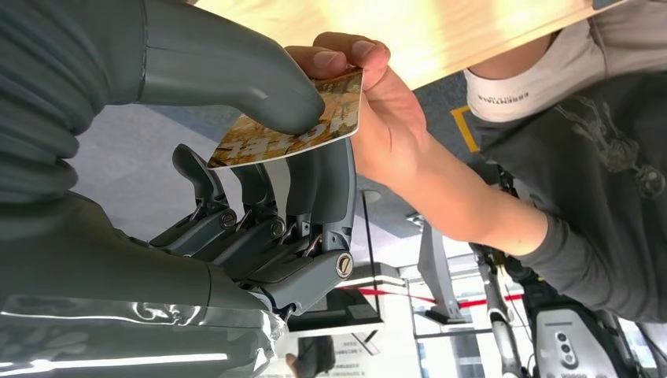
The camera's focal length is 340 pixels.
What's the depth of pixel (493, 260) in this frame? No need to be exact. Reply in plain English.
The camera sees pixel (493, 260) at a depth of 2.16 metres.

